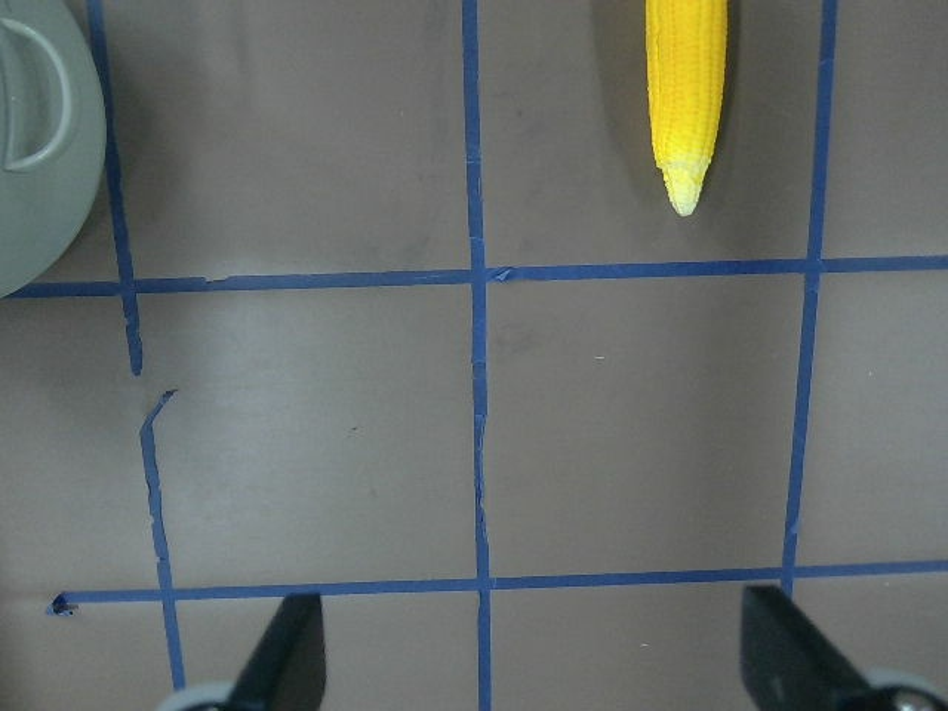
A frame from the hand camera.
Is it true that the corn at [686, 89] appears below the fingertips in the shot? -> No.
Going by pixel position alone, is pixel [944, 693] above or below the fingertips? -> Pixel [944, 693] appears below the fingertips in the photo.
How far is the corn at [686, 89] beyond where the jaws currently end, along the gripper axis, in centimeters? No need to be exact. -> Roughly 28 cm.
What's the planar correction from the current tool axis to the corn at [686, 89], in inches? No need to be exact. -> Move the gripper 4 in to the right and 8 in up.
